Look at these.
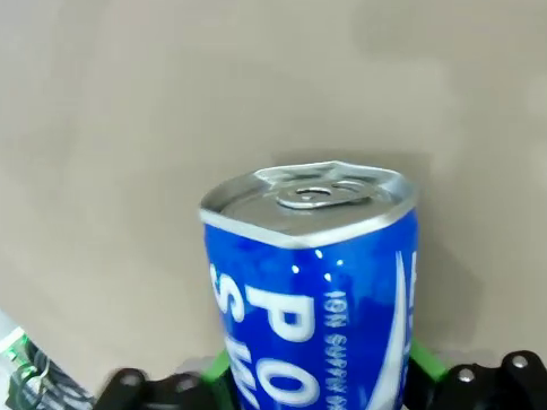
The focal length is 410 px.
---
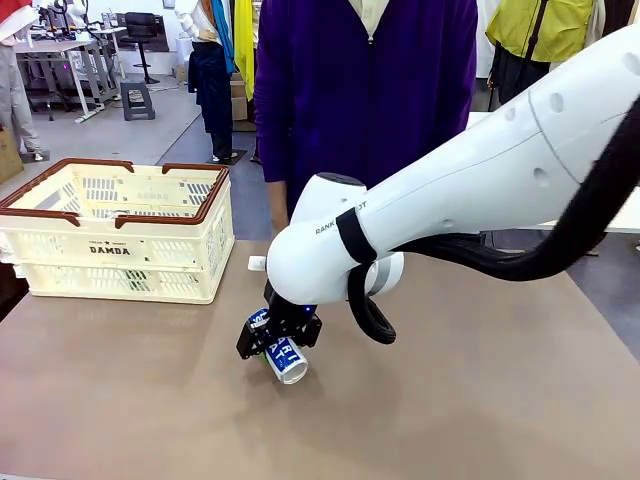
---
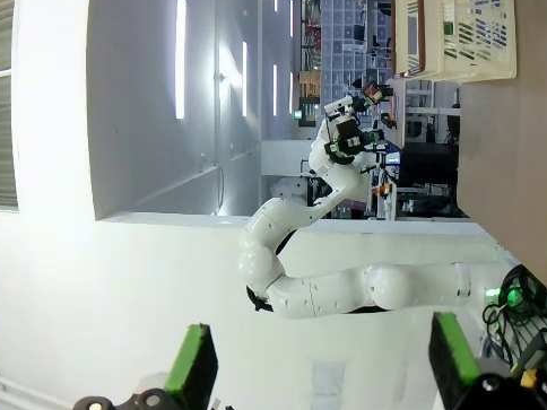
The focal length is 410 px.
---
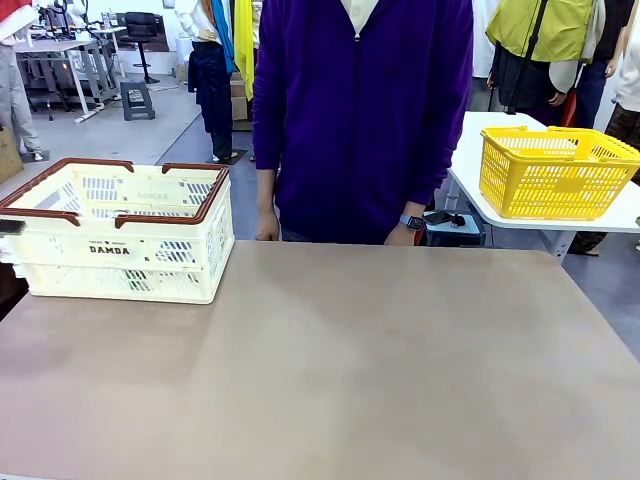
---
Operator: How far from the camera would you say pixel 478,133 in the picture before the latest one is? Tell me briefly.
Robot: Around 881 millimetres.
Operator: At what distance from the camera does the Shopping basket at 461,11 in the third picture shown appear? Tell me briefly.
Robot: The camera is 603 millimetres from the Shopping basket at 461,11 in the third picture shown.
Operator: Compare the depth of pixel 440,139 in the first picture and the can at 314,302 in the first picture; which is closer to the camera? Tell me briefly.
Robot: That would be the can at 314,302 in the first picture.
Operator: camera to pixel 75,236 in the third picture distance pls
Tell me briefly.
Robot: 1813 millimetres from the camera.
